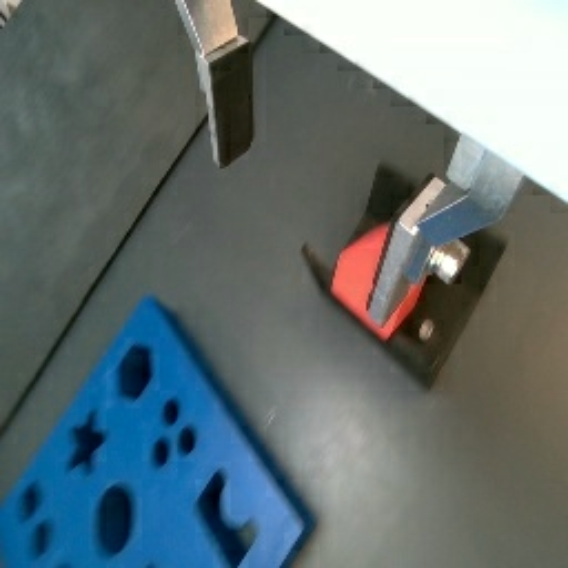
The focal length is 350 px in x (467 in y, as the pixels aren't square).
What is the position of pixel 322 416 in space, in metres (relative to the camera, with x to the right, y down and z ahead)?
(0.041, 0.089, 0.316)

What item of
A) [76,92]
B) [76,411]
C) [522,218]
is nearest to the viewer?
[522,218]

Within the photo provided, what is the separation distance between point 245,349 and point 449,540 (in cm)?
21.4

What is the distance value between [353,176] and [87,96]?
1.076ft

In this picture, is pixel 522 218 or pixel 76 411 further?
pixel 76 411

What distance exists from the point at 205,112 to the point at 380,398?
1.157ft

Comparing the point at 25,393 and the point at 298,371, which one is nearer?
the point at 298,371

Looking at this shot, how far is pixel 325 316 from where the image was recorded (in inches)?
13.47

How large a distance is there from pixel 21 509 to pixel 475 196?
0.430m

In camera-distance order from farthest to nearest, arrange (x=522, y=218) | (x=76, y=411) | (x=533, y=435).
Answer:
(x=76, y=411), (x=522, y=218), (x=533, y=435)

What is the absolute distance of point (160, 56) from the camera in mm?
438

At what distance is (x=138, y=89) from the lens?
43.6 centimetres

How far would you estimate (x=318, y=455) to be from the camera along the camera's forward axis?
1.011 feet

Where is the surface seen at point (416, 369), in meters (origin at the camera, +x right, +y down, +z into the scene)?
(0.107, 0.048, 0.267)

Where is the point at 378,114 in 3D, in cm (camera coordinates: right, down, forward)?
(11.3, -14.5, 38.7)

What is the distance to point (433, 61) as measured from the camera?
0.069 meters

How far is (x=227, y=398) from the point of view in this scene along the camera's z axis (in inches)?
12.97

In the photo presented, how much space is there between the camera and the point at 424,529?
10.52 inches

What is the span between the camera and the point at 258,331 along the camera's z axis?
0.361m

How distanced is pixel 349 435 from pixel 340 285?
0.107 meters

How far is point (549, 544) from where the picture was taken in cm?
24.1

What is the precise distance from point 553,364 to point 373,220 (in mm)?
171

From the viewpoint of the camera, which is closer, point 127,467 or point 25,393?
point 127,467
